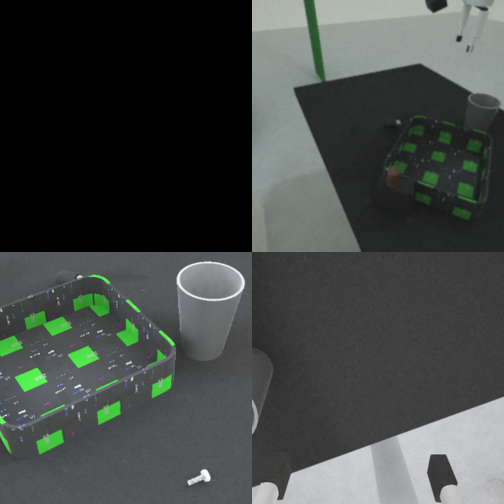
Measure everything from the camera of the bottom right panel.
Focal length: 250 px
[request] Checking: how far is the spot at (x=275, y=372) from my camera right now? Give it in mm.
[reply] 307 millimeters from the camera.
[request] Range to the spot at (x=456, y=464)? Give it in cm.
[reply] 130.1 centimeters or so.
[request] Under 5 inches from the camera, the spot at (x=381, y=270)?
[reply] No
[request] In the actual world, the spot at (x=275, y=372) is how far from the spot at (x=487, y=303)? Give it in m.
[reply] That's roughly 0.275 meters.
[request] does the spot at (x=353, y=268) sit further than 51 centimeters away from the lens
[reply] No
